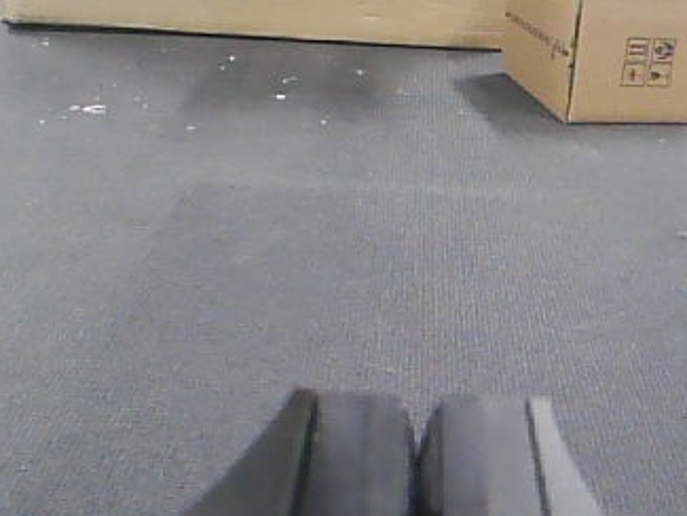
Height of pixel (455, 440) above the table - 14.4 cm
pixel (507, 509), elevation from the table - 14.4 cm
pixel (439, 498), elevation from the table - 14.4 cm
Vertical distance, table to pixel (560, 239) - 0.0 cm
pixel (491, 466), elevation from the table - 14.4 cm
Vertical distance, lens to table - 20.3 cm
